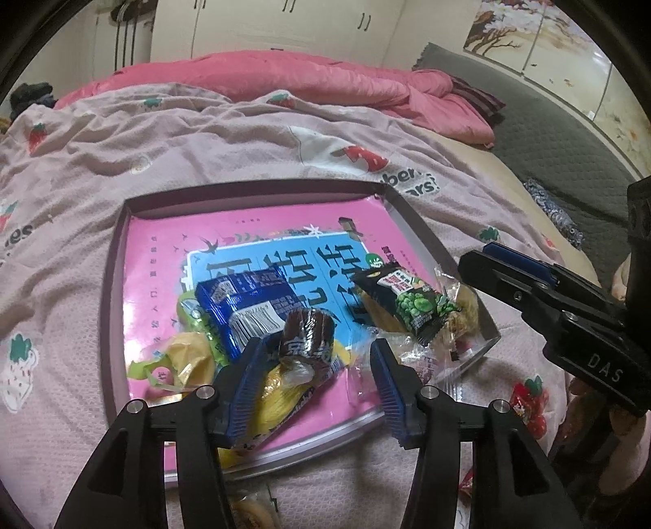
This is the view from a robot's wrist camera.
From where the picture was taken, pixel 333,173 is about 31.9 cm away.
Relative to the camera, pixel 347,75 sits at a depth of 59.6 cm.
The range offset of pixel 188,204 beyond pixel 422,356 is 7.3 cm.
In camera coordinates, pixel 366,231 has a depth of 26.8 cm.
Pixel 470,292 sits 19.0 cm from the camera.
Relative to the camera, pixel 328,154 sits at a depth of 33.7 cm.
